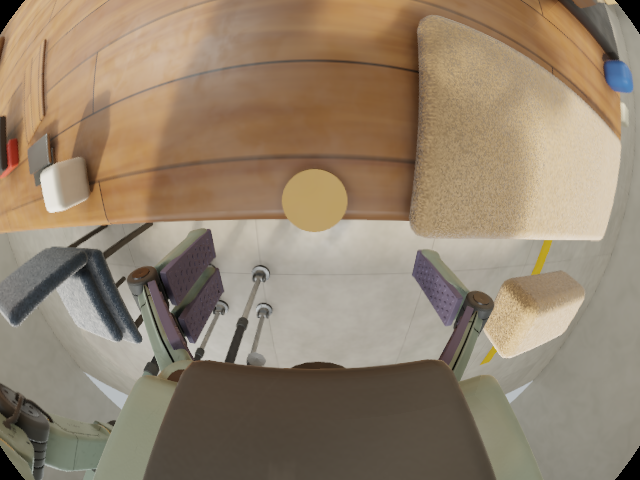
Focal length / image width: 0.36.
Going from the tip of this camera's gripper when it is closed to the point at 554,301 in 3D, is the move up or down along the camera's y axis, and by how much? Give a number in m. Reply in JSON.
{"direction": "down", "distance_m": 0.120}

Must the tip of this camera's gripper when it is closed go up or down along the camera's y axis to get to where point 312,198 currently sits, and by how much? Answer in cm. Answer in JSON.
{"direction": "up", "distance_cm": 5.1}

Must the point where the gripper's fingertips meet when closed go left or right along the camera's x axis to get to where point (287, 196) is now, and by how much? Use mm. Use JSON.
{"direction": "left", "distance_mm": 27}

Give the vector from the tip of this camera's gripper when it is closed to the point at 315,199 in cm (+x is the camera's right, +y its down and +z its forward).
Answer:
(-0.2, -5.0, 7.4)

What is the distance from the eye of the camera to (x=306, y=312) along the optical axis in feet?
4.200

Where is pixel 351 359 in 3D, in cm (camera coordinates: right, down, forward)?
(22.7, 86.0, 148.8)

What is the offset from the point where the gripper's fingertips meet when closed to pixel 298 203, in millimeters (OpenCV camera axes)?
(-17, -47, 75)

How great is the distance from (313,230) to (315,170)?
5.7 cm

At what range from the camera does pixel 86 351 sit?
5.834ft

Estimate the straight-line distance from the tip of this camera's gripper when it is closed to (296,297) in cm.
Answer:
114.8

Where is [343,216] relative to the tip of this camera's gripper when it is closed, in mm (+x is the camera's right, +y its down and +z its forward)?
(25, -36, 90)

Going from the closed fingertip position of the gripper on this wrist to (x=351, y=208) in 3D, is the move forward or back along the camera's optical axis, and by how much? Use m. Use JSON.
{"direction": "forward", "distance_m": 0.084}

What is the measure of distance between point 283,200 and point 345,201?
0.057m

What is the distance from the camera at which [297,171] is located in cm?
20.1

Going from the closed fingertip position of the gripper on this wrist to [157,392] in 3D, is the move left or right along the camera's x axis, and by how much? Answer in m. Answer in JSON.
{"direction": "left", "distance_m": 0.031}

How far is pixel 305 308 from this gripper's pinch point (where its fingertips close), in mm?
1199

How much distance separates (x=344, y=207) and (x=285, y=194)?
0.055 metres

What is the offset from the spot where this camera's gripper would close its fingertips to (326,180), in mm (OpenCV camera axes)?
(8, -66, 67)

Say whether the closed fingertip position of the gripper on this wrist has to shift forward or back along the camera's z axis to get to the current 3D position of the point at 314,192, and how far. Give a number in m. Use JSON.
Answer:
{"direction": "forward", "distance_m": 0.071}

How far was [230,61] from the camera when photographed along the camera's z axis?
15.3 cm
